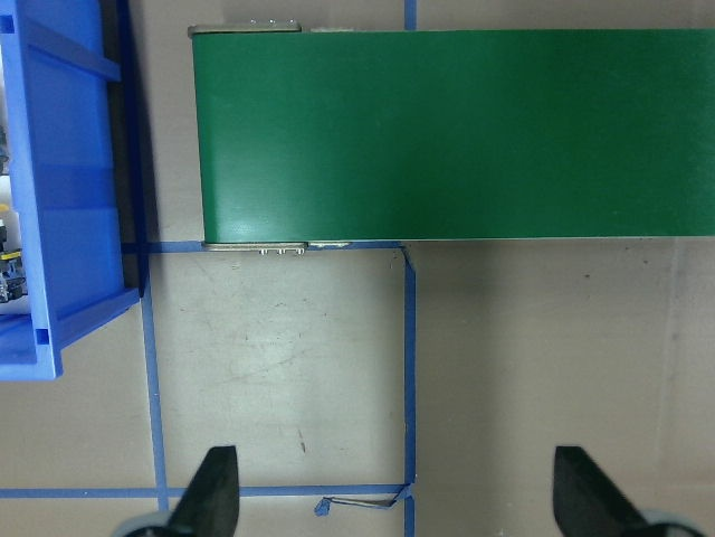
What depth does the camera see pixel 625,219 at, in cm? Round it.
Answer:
Its depth is about 39 centimetres.
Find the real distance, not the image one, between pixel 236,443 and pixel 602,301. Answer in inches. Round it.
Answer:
14 inches
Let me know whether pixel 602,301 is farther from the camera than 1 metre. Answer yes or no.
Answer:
no
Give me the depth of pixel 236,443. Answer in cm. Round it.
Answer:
About 49 centimetres from the camera.
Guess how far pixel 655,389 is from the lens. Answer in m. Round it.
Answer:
I'd say 0.48 metres.
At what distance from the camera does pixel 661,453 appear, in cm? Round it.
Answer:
49 centimetres.
